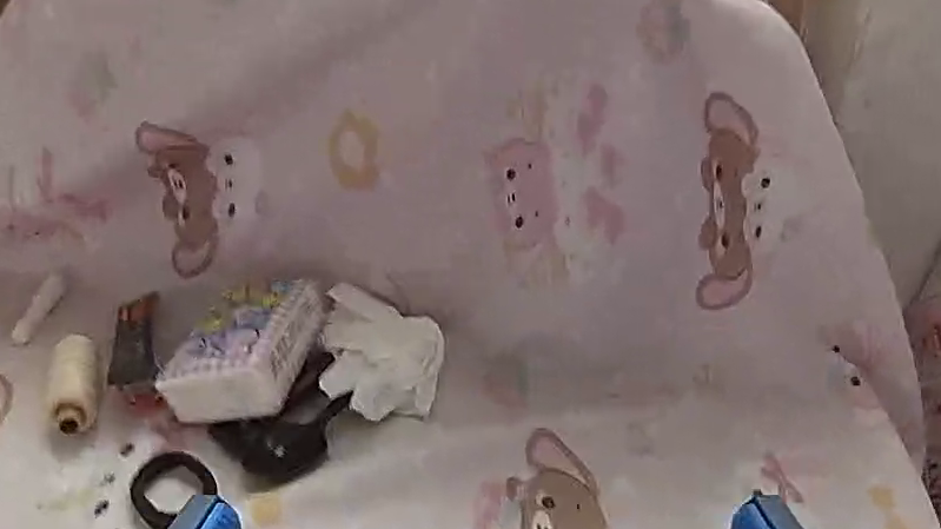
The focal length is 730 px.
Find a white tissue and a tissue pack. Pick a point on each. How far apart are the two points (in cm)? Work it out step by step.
White tissue: pixel (385, 362), depth ≈ 30.6 cm
Tissue pack: pixel (236, 368), depth ≈ 26.9 cm
Gap in the image plane ≈ 5.4 cm
Depth gap = 30.6 − 26.9 = 3.7 cm
Total distance = √(gap in the image plane² + depth gap²) = √(5.4² + 3.7²) = 6.5 cm
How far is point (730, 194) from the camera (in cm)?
31.4
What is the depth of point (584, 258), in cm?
31.8
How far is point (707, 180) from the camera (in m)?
0.305
